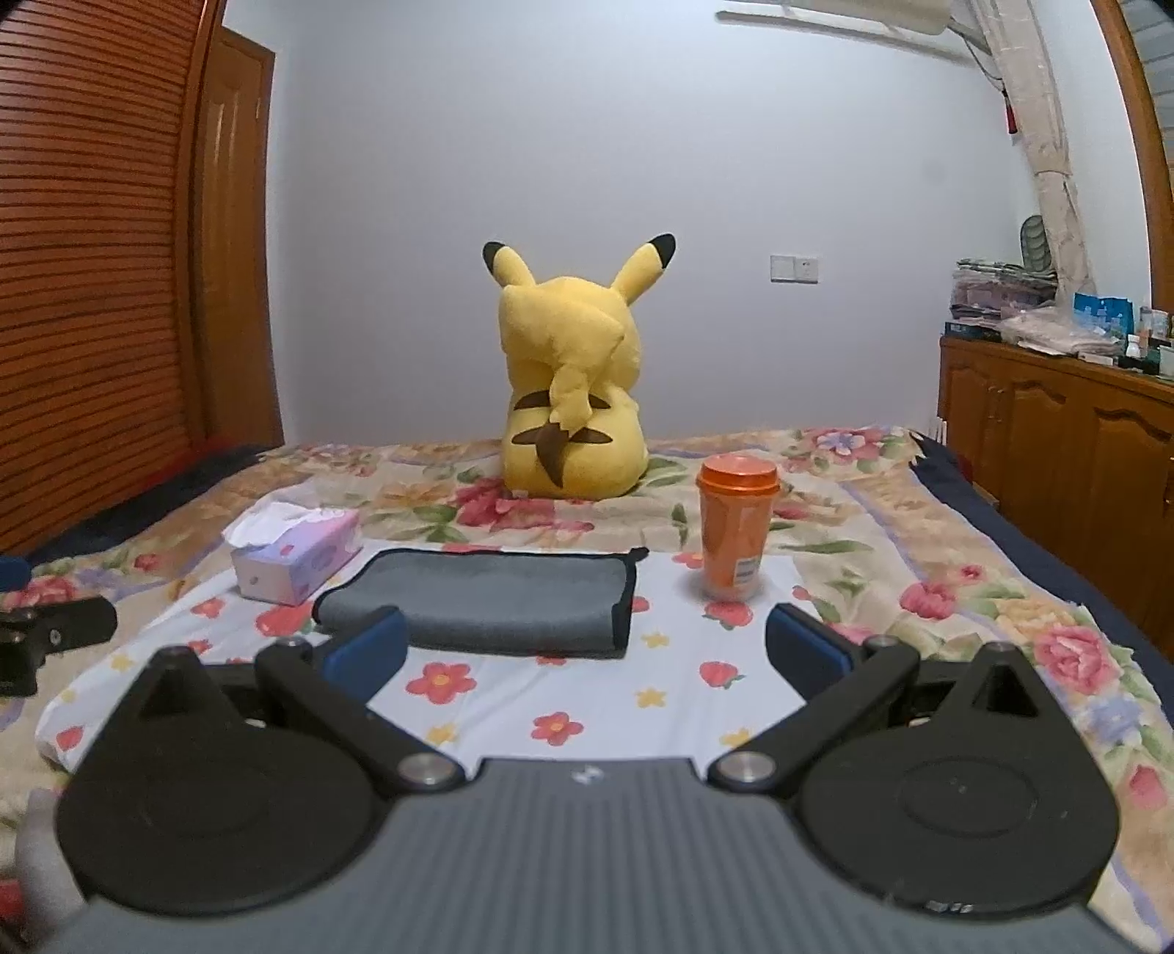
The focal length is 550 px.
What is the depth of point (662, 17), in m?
1.38
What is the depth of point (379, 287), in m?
1.76
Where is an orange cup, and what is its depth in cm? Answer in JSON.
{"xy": [739, 485], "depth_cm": 48.1}
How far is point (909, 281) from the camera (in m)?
1.58
